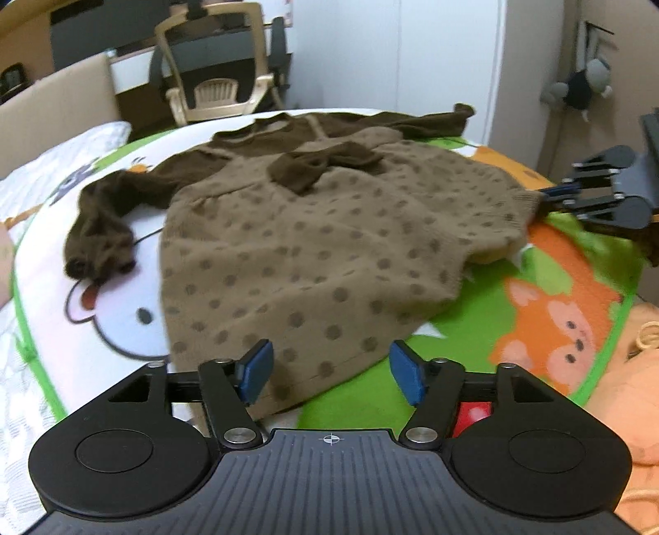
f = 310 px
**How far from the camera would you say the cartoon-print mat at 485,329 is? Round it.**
21 centimetres

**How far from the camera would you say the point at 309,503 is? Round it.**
4 centimetres

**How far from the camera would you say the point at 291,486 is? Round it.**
4 centimetres

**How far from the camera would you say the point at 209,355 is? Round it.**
18 centimetres

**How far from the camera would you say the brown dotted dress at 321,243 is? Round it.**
24 centimetres

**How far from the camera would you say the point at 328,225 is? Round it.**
25 centimetres

